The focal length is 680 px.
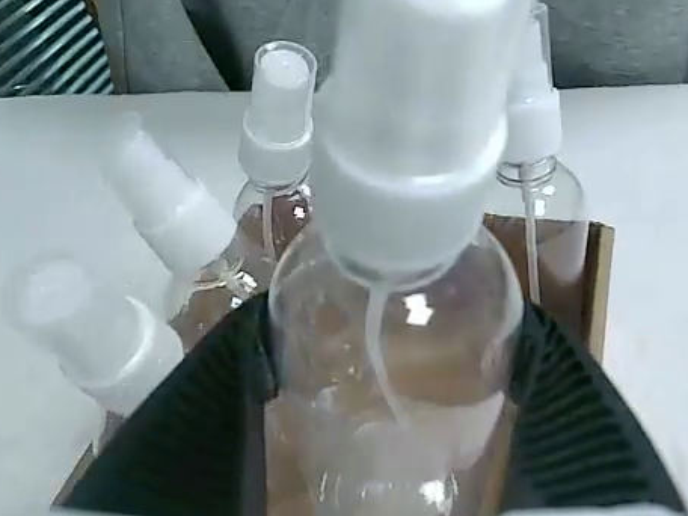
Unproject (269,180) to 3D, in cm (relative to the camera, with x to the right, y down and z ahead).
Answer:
(-2.3, -2.5, 21.7)

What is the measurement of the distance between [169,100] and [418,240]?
443 mm

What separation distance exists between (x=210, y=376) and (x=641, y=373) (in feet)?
0.68

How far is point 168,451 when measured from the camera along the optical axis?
0.10 m

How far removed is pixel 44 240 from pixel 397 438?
33.5 cm

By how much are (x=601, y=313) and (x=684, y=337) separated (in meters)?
0.07

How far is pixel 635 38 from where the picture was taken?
0.37 meters

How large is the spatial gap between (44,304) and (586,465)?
107 millimetres

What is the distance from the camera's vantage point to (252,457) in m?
0.10

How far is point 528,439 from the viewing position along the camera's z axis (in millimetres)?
101

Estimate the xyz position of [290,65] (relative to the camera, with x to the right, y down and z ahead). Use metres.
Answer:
(-0.015, -0.055, 0.194)

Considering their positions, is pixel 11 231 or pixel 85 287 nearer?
pixel 85 287

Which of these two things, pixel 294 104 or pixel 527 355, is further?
pixel 294 104

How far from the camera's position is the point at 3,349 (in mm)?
348

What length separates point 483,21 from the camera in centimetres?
6.9

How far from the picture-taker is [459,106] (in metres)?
0.08

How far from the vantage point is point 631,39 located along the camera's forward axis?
374 millimetres

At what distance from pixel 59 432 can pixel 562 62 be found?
332 mm

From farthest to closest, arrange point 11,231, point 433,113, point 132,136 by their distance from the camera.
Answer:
point 11,231 → point 132,136 → point 433,113

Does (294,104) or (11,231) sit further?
(11,231)

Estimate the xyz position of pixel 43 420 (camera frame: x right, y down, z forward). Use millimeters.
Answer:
(-129, 70, 310)

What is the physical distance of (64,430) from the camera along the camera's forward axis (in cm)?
30.4

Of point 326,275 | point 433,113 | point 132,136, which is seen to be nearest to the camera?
point 433,113
